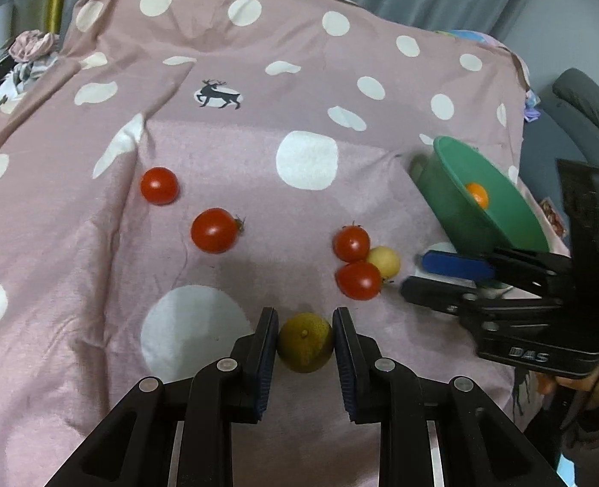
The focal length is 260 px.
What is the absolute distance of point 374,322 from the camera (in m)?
0.18

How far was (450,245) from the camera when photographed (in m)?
0.21

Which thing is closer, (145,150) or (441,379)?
(441,379)

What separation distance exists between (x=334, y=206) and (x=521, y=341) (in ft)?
0.63

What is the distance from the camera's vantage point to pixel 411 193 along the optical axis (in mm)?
250

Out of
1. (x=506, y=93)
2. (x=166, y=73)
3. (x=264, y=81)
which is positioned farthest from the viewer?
(x=506, y=93)

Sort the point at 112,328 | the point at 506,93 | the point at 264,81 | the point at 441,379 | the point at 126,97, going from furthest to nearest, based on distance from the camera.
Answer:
the point at 506,93, the point at 264,81, the point at 126,97, the point at 441,379, the point at 112,328

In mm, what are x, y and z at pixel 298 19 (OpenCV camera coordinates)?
(-7, -466, 404)

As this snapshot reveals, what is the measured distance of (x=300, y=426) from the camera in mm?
122

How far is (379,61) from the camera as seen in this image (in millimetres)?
483

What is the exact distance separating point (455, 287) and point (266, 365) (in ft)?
0.40

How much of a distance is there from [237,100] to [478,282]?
0.34 metres

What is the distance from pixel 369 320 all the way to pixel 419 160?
0.24 m

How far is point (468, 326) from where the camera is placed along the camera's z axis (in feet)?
0.39

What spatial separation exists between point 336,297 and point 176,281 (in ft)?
0.36

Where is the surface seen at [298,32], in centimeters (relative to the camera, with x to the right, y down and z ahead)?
(-0.5, -43.7, 42.0)

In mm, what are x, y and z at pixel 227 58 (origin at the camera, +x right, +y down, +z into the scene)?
(-142, -359, 407)

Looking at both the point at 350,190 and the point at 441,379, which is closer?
the point at 441,379

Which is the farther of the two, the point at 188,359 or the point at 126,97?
the point at 126,97

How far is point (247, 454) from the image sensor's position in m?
0.10

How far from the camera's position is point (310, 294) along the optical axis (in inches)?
7.04

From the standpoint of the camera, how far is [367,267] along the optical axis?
0.589 feet

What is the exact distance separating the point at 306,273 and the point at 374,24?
63.6 centimetres
